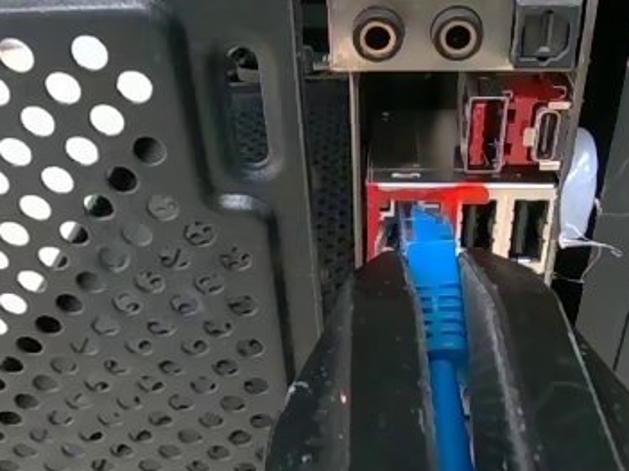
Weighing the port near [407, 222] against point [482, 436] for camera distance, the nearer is point [482, 436].
